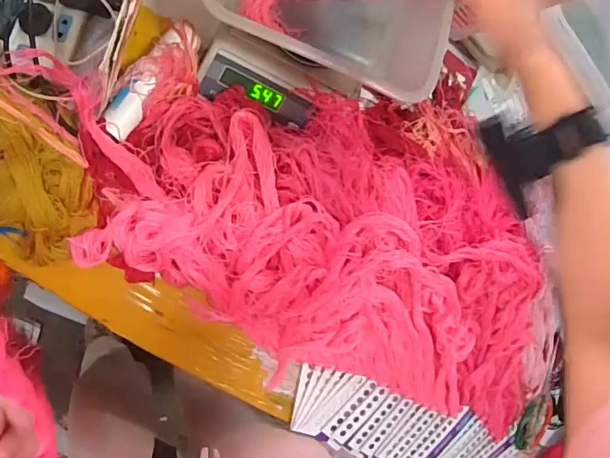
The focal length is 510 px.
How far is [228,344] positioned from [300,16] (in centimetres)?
41.3

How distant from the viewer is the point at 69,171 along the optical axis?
0.50 metres

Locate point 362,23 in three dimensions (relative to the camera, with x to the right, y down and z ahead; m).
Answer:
(0.076, -0.243, 0.576)

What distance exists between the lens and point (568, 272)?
0.31 m

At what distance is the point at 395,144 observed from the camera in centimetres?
61.6

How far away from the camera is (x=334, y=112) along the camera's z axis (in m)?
0.58

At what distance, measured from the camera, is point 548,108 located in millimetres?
330

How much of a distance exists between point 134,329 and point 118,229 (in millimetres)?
128

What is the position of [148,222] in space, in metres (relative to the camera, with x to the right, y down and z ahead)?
(-0.172, -0.005, 0.543)

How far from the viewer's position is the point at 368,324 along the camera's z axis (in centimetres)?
61.4

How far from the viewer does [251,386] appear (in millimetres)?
653

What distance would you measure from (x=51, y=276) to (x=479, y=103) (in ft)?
2.11

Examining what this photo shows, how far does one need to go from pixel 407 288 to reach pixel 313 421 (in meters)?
0.23

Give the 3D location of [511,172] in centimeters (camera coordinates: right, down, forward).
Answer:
(14.1, -3.3, 32.4)

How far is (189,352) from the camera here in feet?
2.03

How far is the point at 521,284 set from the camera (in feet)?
2.28
